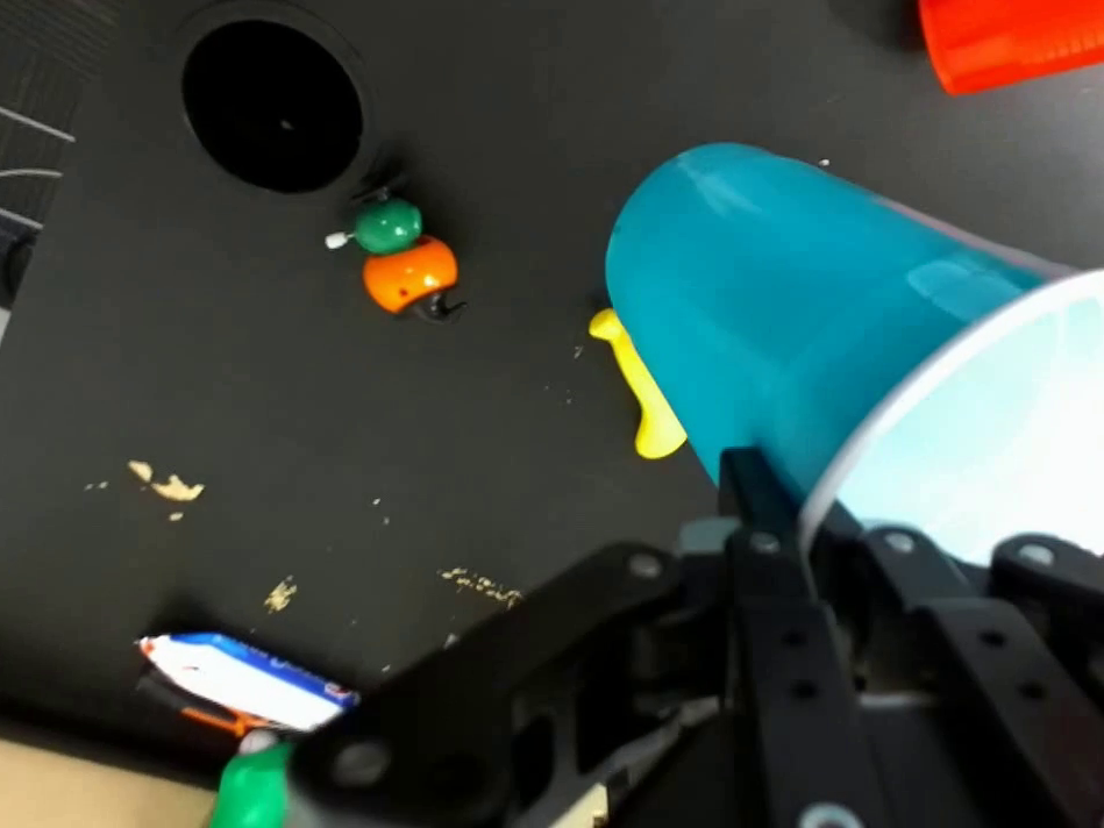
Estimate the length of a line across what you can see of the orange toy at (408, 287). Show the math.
Real span ≈ 4.2 cm
Endpoints: (374, 300), (457, 270)
Span in pixels = √((457 - 374)² + (300 - 270)²) = 88 px
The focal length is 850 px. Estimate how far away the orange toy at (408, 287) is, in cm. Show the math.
Depth = focal length × real span / span in pixels = 850 × 4.2 / 88 = 40.6 cm
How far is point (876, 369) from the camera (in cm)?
13.9
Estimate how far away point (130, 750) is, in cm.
65.8
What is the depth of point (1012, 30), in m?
0.320
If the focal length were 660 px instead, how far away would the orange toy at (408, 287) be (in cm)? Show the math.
Depth = focal length × real span / span in pixels = 660 × 4.2 / 88 = 31.5 cm
